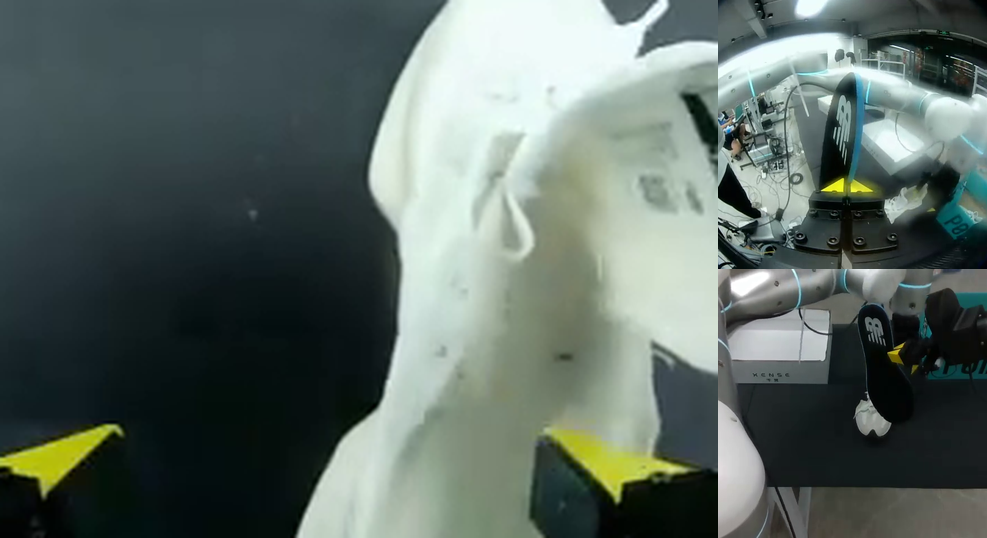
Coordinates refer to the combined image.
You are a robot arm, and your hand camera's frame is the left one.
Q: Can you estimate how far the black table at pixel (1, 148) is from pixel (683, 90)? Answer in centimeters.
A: 26.4 cm
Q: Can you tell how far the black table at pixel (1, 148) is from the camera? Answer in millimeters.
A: 229 mm
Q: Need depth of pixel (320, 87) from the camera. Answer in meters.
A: 0.244 m
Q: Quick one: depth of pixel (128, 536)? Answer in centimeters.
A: 21.8 cm
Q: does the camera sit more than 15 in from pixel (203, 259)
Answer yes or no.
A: no
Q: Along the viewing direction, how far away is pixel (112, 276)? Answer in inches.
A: 9.0 in
